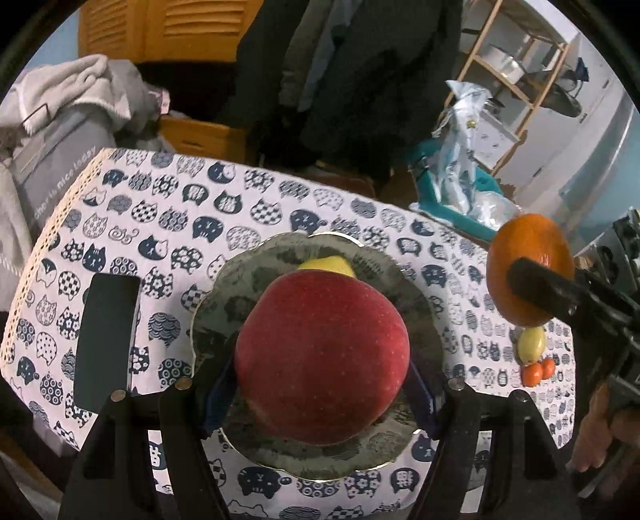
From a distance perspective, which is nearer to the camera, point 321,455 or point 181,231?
point 321,455

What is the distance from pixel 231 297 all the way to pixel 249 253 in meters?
0.055

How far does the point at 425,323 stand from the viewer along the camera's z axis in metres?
0.246

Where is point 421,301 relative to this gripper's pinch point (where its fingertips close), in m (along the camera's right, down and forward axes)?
(0.114, 0.001, 0.124)

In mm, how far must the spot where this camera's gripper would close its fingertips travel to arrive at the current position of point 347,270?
131

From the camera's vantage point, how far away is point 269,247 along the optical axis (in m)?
0.292

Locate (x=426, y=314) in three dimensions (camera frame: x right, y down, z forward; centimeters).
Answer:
(11.8, 4.9, 24.8)

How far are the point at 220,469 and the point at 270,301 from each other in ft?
0.638

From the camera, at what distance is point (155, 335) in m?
0.212

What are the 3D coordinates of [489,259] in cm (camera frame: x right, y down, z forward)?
(9.6, -0.6, 11.3)

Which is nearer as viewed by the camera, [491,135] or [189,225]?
[189,225]

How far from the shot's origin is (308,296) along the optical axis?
85 mm

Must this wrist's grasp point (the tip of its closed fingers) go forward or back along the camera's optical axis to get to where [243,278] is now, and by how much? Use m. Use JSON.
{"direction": "forward", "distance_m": 0.139}

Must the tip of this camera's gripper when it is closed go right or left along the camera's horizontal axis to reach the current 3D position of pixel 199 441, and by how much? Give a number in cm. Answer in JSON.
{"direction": "left", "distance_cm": 3.3}

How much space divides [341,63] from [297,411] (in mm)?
494

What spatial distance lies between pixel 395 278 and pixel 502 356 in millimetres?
275

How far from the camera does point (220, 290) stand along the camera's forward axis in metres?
0.255

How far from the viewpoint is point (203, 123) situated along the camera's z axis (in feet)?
1.915

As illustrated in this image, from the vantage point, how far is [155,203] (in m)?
0.270

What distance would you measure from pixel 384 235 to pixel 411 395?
0.931 ft

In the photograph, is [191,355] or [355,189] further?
[355,189]

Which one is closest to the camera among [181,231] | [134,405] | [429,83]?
[134,405]

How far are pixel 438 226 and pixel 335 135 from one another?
28.7 centimetres

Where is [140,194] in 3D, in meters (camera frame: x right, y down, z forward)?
(-0.250, -0.106, 0.266)

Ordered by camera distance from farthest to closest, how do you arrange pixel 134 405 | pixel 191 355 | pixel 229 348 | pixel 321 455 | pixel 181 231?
pixel 181 231 → pixel 191 355 → pixel 321 455 → pixel 229 348 → pixel 134 405

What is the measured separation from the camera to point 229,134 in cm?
60.8

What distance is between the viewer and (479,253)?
38.1 cm
